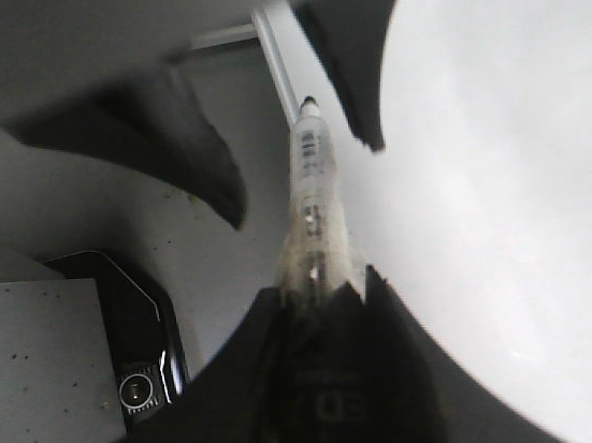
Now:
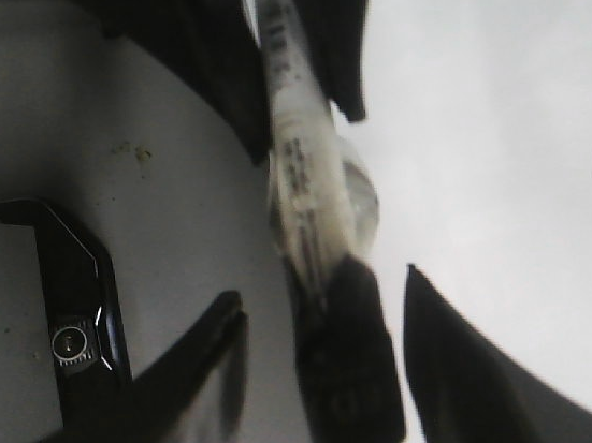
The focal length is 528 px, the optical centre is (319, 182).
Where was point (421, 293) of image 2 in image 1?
on the gripper
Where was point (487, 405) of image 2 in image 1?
on the gripper
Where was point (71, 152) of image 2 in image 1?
[126, 201]
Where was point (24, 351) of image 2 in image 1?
[92, 403]
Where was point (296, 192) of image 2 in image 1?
moved
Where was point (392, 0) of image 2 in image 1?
[419, 25]
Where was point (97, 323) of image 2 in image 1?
[161, 368]
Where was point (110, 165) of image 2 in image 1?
[163, 210]
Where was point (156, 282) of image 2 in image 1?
[216, 322]
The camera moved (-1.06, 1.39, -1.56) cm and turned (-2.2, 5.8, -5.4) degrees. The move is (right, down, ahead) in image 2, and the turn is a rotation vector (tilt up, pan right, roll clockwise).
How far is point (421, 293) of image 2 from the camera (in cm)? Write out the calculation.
Same point in image 1: it moves with the camera, so can't triangulate
Estimated depth ≈ 10.7 cm
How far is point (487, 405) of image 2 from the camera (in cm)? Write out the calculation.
Same point in image 1: it moves with the camera, so can't triangulate
Estimated depth ≈ 6.9 cm
